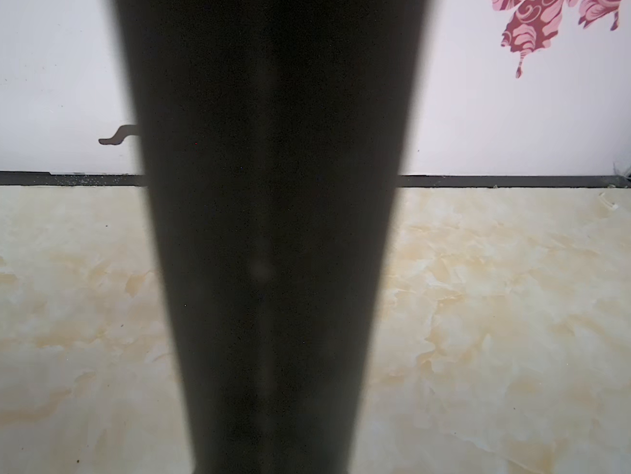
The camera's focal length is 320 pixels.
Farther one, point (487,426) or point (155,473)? point (487,426)
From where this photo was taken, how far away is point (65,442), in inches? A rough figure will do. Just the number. 8
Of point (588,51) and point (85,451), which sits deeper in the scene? point (588,51)
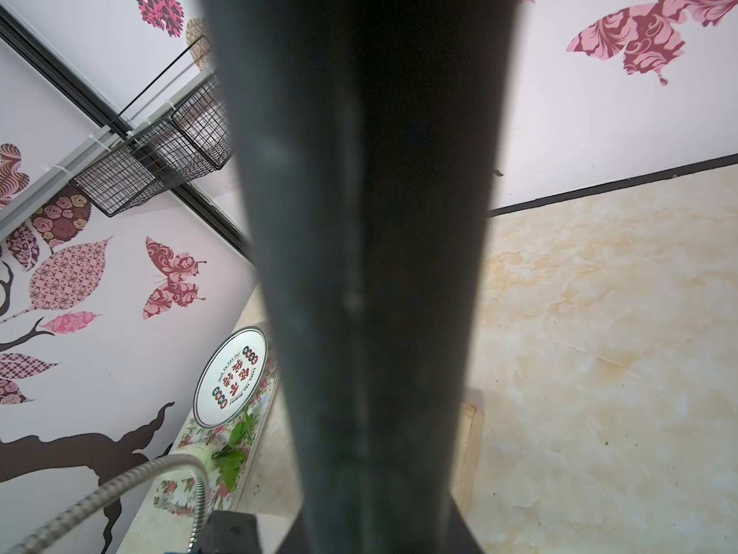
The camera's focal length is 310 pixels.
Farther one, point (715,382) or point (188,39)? point (188,39)
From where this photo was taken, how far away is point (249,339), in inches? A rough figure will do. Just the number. 28
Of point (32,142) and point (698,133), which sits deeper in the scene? point (32,142)
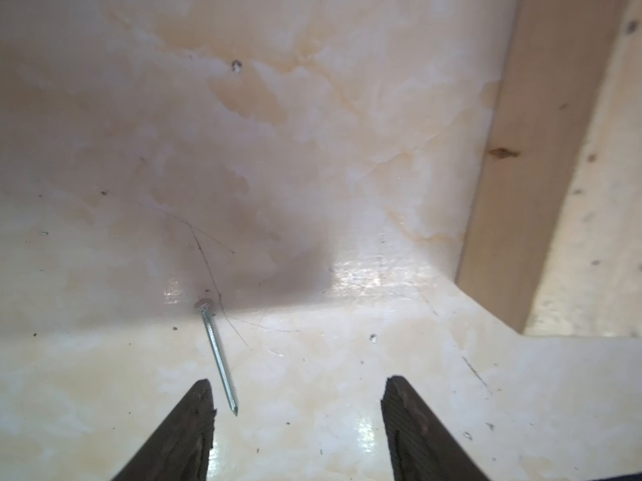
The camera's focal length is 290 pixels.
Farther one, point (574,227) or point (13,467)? point (13,467)
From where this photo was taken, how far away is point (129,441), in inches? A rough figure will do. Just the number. 5
